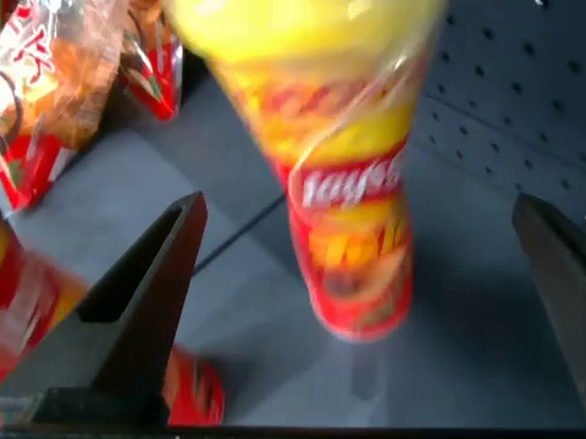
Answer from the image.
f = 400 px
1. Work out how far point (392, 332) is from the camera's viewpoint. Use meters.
roughly 0.247 meters
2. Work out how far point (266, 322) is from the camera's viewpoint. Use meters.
roughly 0.268 meters
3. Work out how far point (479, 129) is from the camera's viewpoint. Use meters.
roughly 0.270 meters
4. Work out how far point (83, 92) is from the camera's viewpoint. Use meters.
roughly 0.360 meters
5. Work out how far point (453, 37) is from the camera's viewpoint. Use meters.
roughly 0.242 meters
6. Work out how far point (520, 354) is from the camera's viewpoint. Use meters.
roughly 0.225 meters
